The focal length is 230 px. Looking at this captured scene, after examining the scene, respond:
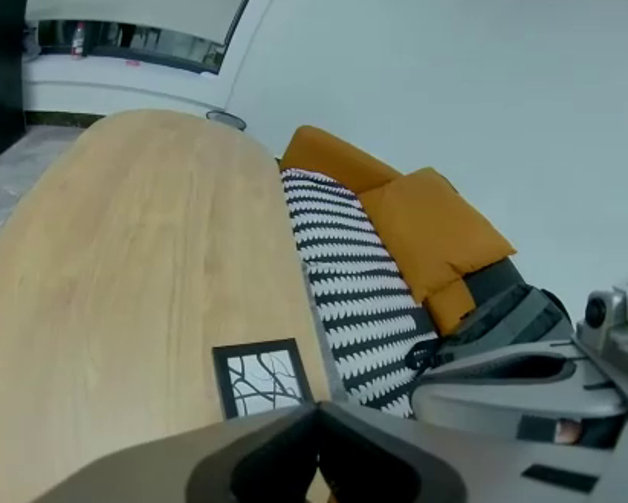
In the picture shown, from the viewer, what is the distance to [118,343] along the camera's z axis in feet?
0.598

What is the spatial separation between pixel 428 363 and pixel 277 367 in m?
0.382

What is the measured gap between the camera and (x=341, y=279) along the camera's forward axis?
0.531 metres

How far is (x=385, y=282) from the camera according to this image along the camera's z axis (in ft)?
1.995

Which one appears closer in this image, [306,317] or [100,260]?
[100,260]

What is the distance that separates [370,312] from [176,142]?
58.6 cm

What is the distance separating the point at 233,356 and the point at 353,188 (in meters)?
0.776

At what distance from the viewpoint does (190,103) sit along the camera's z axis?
104.8 cm

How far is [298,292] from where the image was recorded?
35.9 centimetres

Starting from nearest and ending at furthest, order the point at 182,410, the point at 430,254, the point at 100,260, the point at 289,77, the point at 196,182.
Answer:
the point at 182,410
the point at 100,260
the point at 196,182
the point at 430,254
the point at 289,77

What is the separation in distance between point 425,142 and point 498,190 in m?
0.413

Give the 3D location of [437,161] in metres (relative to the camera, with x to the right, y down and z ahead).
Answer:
(0.549, -0.418, 0.955)

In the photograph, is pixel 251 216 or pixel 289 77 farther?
pixel 289 77

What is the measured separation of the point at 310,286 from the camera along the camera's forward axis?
0.509m

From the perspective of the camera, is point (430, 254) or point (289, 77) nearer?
point (430, 254)

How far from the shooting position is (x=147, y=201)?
0.321 metres

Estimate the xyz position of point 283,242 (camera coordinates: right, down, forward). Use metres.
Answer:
(-0.055, -0.017, 0.419)

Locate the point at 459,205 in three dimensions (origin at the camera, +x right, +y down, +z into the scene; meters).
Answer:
(0.476, -0.163, 0.695)

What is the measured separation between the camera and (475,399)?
0.082m

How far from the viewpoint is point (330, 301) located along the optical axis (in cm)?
48.5

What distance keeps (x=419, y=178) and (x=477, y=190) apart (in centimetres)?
24.4

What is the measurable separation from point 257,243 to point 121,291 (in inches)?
8.47

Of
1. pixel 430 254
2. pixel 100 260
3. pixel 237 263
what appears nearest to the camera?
pixel 100 260
